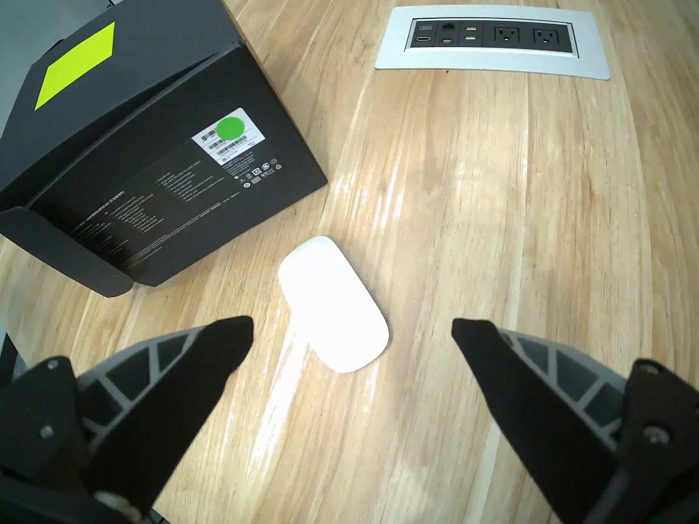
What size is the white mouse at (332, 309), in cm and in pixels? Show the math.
Physical span ≈ 11.2 cm
Endpoints: (293, 251), (368, 363)
Span in pixels = sqrt((368 - 293)^2 + (363 - 251)^2) = 135 px
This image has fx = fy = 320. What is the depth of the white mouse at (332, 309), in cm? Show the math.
Depth = focal length * physical span / span in pixels = 320 * 11.2 / 135 = 26.5 cm
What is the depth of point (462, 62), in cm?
31.9
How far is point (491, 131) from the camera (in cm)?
27.9
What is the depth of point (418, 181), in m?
0.28
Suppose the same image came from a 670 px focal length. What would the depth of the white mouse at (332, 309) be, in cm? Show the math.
Depth = focal length * physical span / span in pixels = 670 * 11.2 / 135 = 55.6 cm
